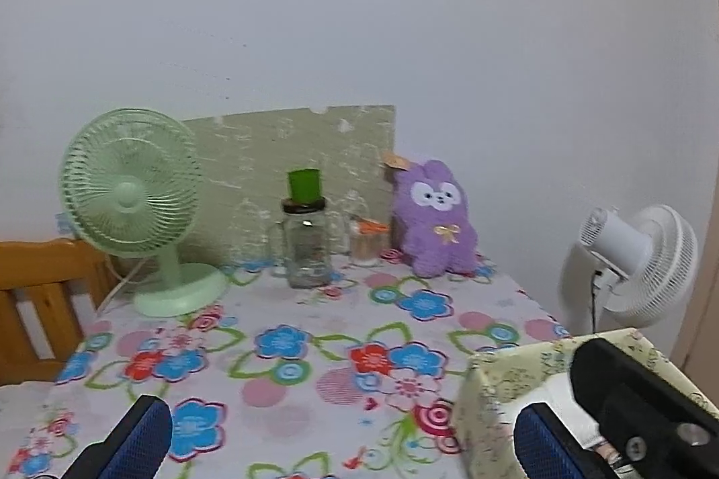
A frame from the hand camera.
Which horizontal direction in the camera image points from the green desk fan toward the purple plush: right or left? right
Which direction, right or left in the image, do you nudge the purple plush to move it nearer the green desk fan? left
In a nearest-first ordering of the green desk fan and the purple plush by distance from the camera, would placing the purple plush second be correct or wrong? correct
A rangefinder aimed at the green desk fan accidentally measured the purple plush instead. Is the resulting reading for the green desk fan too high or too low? too high
